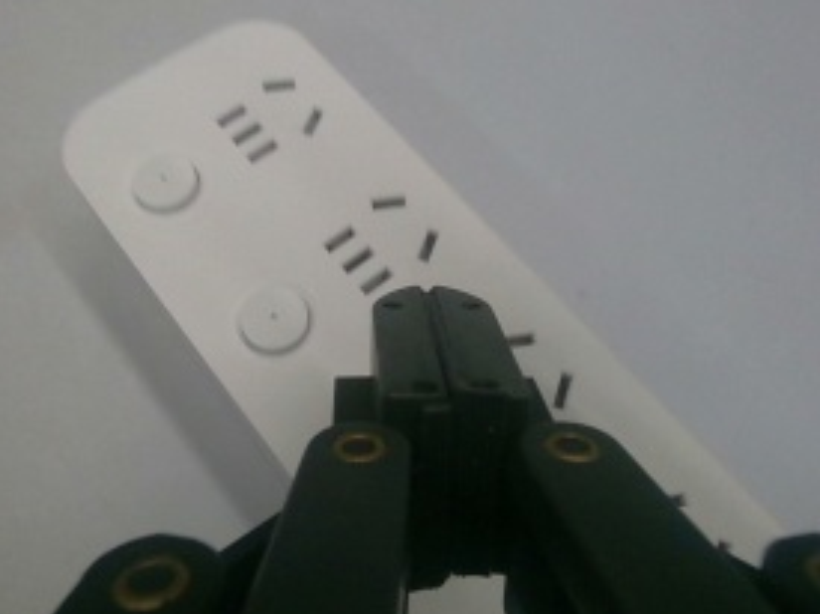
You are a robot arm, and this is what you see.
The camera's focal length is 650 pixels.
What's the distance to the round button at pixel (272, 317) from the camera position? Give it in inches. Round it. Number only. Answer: 5
